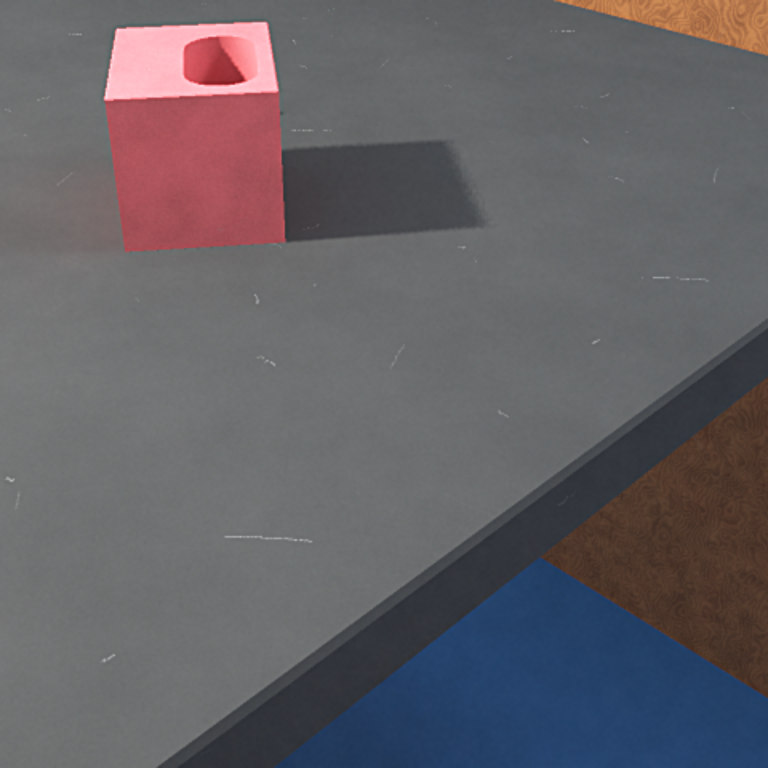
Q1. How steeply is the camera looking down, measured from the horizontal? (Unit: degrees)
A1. Approx. 35°

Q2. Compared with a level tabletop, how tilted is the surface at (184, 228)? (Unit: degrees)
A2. Approx. 90°

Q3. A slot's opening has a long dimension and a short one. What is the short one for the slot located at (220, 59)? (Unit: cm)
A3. Approx. 2.9 cm

